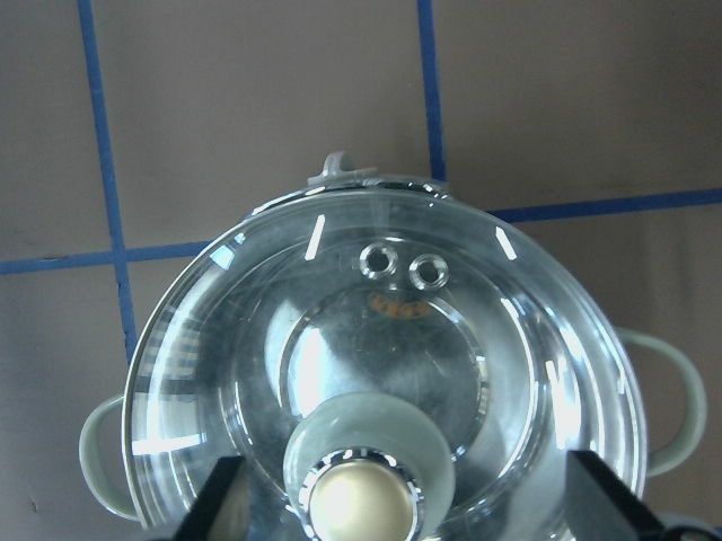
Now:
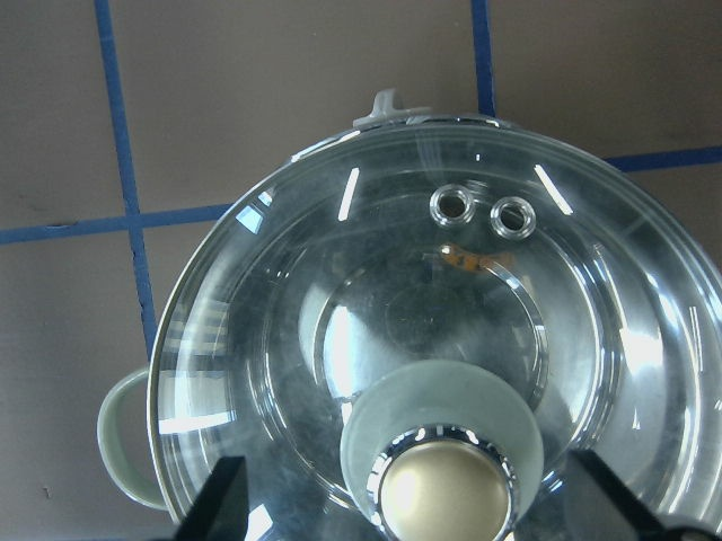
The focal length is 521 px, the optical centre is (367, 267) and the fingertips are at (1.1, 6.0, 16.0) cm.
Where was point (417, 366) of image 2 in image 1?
[348, 398]
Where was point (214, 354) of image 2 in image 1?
[187, 378]
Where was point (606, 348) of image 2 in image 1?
[539, 381]
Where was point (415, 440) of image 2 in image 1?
[342, 459]
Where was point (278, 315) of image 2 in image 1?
[248, 342]
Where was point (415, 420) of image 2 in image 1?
[344, 443]
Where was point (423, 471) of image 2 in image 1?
[347, 485]
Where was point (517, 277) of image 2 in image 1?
[459, 311]
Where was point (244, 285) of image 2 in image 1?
[215, 316]
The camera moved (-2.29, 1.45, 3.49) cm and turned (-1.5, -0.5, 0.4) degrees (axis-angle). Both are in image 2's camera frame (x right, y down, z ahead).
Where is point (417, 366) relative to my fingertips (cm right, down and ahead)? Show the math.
In image 1: (348, 398)
Lens distortion: small
With the camera's turn undone = (348, 398) rotated by (1.5, 0.5, -0.4) degrees = (354, 384)
Disparity in x = 354 − 417 = -63 px
Pixels from centre = 354 − 367 = -13 px
Depth = (focal length × move right − pixels from centre × move ahead) / disparity = (521 × (-2.29) − (-13) × 3.49) / (-63) = (-1193.09 − (-45.37)) / (-63) = -1147.72 / (-63) = 18.2 cm
Right of the camera = (x − centre x) × depth / focal length = (417 − 367) × 18.2 / 521 = 1.7 cm
Down from the camera = (y − centre y) × depth / focal length = (366 − 267) × 18.2 / 521 = 3.5 cm
From the fingertips = (right, down, depth) − fingertips = (1.7, 3.5, 18.2) − (1.1, 6.0, 16.0) = (0.6, -2.5, 2.2) cm
Is that point where the fingertips would close? no
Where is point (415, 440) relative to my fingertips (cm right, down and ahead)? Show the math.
In image 1: (342, 459)
Lens distortion: small
With the camera's turn undone = (342, 459) rotated by (1.5, 0.5, -0.4) degrees = (348, 444)
Disparity in x = 348 − 415 = -67 px
Pixels from centre = 348 − 367 = -19 px
Depth = (focal length × move right − pixels from centre × move ahead) / disparity = (521 × (-2.29) − (-19) × 3.49) / (-67) = (-1193.09 − (-66.31)) / (-67) = -1126.78 / (-67) = 16.8 cm
Right of the camera = (x − centre x) × depth / focal length = (415 − 367) × 16.8 / 521 = 1.5 cm
Down from the camera = (y − centre y) × depth / focal length = (440 − 267) × 16.8 / 521 = 5.6 cm
From the fingertips = (right, down, depth) − fingertips = (1.5, 5.6, 16.8) − (1.1, 6.0, 16.0) = (0.4, -0.4, 0.8) cm
Is that point where the fingertips would close? maybe
